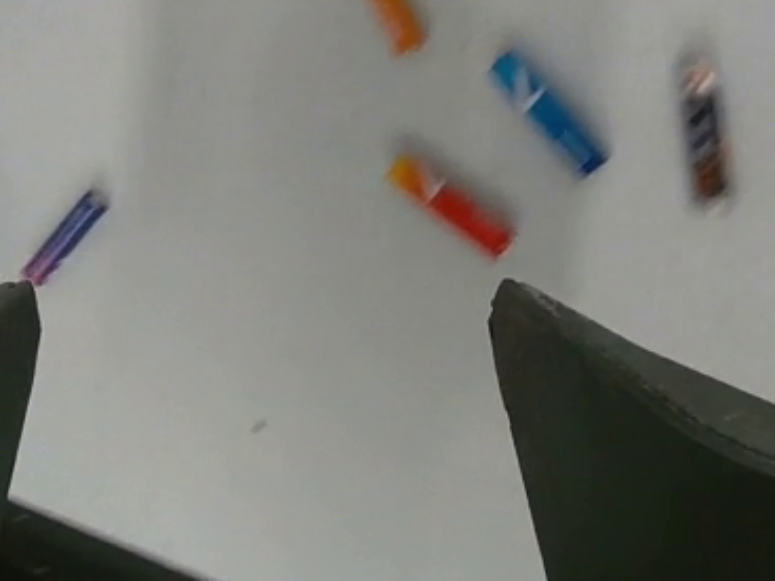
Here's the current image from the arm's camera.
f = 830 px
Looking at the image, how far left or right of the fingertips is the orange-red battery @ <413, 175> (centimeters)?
Maybe 4.6 cm to the right.
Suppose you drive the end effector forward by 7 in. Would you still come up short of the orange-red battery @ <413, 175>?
No.
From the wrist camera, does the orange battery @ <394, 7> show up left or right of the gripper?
Looks like right.
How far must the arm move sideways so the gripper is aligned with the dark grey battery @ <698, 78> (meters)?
0.118 m to the right, roughly.
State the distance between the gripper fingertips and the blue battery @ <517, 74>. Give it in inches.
approx 5.1 in
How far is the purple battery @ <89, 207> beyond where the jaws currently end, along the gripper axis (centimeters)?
That'd be 11.3 cm.
